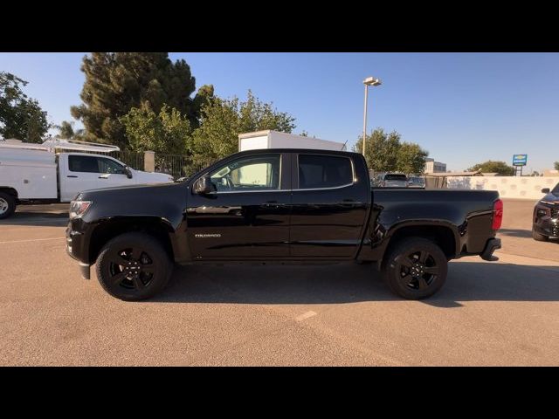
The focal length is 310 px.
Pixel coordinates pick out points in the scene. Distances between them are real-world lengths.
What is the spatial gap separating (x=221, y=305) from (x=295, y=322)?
944 millimetres

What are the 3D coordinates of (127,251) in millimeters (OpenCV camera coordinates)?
(-1858, 516, 3836)

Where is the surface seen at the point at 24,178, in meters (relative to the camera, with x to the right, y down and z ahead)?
(-8.02, -0.97, 9.88)

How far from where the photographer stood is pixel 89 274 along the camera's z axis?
3.84 m

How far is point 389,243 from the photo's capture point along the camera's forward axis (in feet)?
13.5

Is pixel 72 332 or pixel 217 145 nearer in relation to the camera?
pixel 72 332

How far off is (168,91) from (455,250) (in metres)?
27.0

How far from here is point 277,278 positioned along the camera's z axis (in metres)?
4.80

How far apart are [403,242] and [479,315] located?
1151 mm

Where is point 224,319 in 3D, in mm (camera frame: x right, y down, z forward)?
(-599, 1183, 3396)

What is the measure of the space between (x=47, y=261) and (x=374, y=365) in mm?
5513

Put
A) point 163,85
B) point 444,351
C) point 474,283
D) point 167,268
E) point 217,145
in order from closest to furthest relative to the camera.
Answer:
point 444,351, point 167,268, point 474,283, point 217,145, point 163,85

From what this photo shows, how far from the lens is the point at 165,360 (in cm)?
261

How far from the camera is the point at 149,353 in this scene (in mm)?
2703

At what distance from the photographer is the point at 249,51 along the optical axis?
3775 millimetres

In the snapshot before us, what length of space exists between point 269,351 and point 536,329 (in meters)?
2.85

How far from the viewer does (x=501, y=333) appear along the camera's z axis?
321 cm

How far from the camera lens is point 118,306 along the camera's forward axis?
363 centimetres

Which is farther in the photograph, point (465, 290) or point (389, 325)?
point (465, 290)

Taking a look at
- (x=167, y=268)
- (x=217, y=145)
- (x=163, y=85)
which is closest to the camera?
(x=167, y=268)

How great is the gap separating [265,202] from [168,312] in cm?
167

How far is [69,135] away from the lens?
1232 inches
